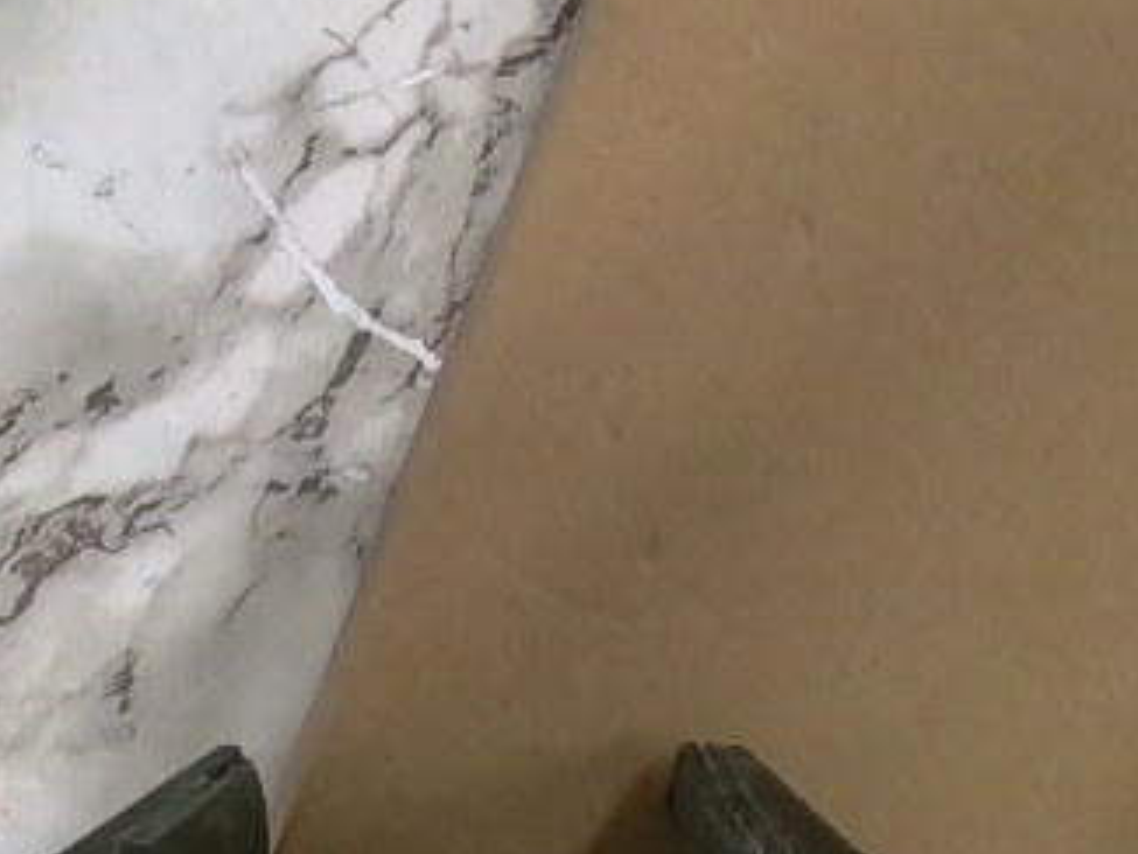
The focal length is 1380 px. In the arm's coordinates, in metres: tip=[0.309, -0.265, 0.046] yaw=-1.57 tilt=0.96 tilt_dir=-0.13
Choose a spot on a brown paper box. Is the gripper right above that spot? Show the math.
Brown paper box: at (989, 393)
Going straight down, the gripper lands at: (471, 776)
Error right in the image ≈ 0.061 m
Error up in the image ≈ 0.043 m
Image right, in the arm's axes = (cos(yaw), sin(yaw)) = (cos(-1.57), sin(-1.57)) = (0.001, -1.000)
Image up, in the arm's axes = (-sin(yaw), cos(yaw)) = (1.000, 0.001)
Move = error right · image right + error up · image up = 0.061 · (0.001, -1.000) + 0.043 · (1.000, 0.001) = (0.043, -0.061) m
New position = tip + move = (0.309, -0.265) + (0.043, -0.061) = (0.352, -0.326) m
Length of the move = √(0.043² + (-0.061)²) = 0.075 m
Lined up (within 0.02 m)? 0.075 ≥ 0.02, so no
